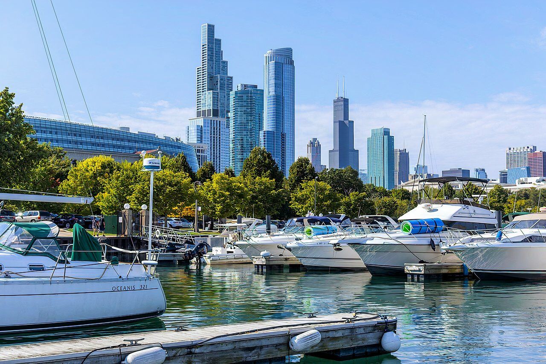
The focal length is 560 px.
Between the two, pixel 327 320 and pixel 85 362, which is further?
pixel 327 320

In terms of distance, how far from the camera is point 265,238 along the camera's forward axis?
36812 mm

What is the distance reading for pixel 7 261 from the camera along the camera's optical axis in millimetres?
15773

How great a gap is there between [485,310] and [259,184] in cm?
5030

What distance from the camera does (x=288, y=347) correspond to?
11617 millimetres

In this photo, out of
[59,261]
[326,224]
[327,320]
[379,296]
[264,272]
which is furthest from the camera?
[326,224]

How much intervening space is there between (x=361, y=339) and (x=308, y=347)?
161 centimetres

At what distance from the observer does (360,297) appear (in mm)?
22297

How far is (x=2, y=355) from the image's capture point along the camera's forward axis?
9695 millimetres

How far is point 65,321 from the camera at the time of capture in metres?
14.7

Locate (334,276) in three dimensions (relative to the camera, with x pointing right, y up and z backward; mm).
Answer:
(3333, -5098, -30500)

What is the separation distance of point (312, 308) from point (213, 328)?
787cm

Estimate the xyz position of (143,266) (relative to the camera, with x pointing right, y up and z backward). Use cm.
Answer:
(-388, -251, -1686)

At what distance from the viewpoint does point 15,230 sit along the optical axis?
670 inches

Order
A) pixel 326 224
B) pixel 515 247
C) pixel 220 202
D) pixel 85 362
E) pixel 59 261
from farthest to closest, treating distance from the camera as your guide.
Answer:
pixel 220 202
pixel 326 224
pixel 515 247
pixel 59 261
pixel 85 362

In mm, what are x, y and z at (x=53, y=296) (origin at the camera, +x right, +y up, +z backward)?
(-5686, -2968, -14641)

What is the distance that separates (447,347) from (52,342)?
907cm

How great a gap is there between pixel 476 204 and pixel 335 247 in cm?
998

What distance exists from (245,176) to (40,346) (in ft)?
216

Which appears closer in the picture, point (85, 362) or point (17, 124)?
point (85, 362)

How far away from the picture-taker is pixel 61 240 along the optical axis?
33.3 meters

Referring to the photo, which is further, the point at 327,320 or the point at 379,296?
the point at 379,296

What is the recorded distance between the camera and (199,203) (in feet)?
214
